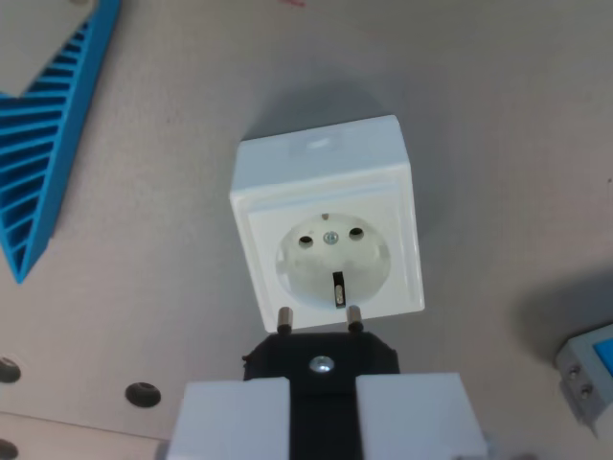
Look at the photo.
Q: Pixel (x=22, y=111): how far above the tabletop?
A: 3.0 centimeters
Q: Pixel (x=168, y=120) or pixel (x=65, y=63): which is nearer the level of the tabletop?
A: Pixel (x=168, y=120)
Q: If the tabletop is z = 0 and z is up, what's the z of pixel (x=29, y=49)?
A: 3.7 centimeters
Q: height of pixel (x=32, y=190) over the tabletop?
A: 2.4 centimeters
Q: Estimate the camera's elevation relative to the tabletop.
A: 21.9 centimeters
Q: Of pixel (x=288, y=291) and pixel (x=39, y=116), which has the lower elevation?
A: Pixel (x=39, y=116)
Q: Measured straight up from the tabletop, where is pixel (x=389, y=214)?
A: 4.9 centimeters
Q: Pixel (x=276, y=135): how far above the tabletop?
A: 0.0 centimeters
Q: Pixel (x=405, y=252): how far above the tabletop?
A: 4.9 centimeters
